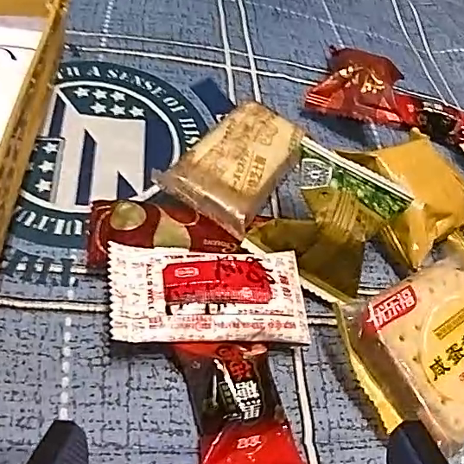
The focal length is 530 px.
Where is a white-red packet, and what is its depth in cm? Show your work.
Pixel: (165, 292)
Edge pixels: (110, 292), (303, 294)
Apparent span = sqrt((303 - 110)^2 + (294 - 292)^2) = 193 px
Physical span: about 7.0 cm
Depth = focal length * physical span / apparent span = 530 * 7.0 / 193 = 19.2 cm
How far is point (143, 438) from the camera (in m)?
0.168
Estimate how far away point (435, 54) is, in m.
0.364
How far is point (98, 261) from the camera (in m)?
0.191
